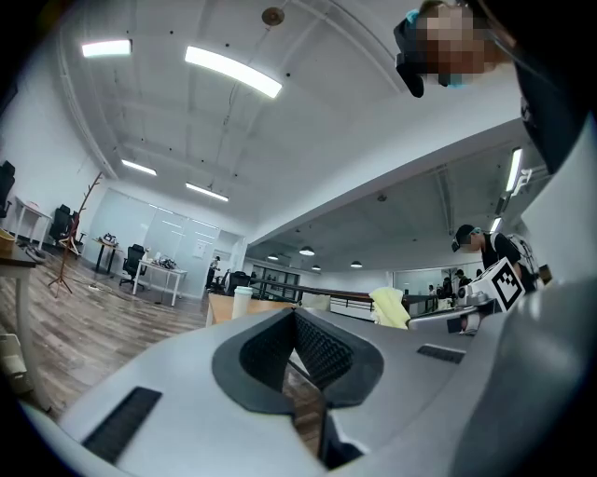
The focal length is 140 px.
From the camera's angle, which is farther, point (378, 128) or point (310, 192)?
point (310, 192)

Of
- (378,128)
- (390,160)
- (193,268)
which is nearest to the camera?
(390,160)

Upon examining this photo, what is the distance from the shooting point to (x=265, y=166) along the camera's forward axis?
332.0cm

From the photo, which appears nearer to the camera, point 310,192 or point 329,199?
point 329,199

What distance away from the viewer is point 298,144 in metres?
2.64

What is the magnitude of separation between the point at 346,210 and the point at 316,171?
1.91m

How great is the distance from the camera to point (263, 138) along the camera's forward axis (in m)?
2.60

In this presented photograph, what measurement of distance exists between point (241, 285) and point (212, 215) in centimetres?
260.8

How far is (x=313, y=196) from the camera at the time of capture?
7.320 feet

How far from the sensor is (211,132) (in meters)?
2.47

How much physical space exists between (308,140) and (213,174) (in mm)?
2892

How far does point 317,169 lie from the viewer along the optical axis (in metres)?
2.39

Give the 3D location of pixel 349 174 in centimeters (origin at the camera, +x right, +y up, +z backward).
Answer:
(70.2, 84.1, -168.6)

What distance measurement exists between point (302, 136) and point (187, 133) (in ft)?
9.18

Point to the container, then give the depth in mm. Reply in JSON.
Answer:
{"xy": [243, 303], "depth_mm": 612}

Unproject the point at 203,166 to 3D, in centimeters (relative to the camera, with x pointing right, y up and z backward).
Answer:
(-265.1, 209.4, -337.2)

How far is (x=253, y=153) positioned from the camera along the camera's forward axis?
117.28 inches

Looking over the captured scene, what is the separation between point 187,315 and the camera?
209.9 cm
